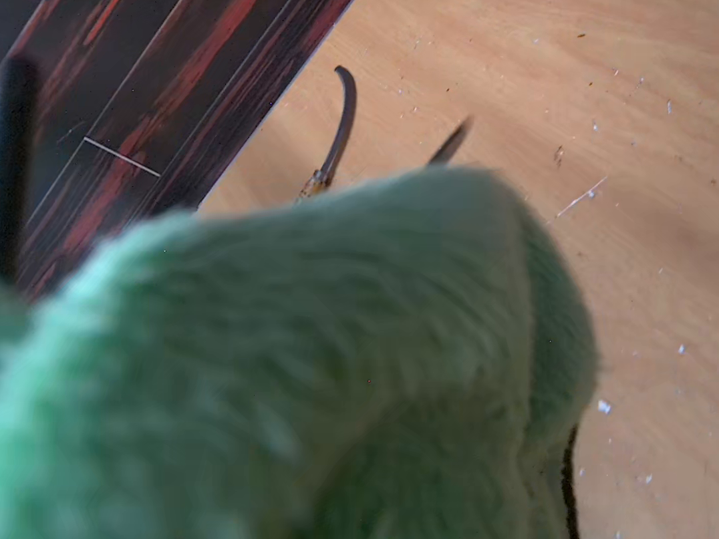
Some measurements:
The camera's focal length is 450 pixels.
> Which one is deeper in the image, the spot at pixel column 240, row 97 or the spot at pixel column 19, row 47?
The spot at pixel column 240, row 97
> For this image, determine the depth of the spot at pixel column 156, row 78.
Approximately 63.1 cm
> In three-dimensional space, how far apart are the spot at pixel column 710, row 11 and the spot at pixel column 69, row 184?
Approximately 77.6 cm
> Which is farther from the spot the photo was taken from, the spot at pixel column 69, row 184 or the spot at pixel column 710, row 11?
The spot at pixel column 69, row 184
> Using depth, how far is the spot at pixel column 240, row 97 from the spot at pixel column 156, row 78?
Approximately 12.2 cm
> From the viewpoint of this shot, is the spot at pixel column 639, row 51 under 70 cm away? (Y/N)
Y
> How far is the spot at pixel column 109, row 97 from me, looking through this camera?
Approximately 61.8 cm
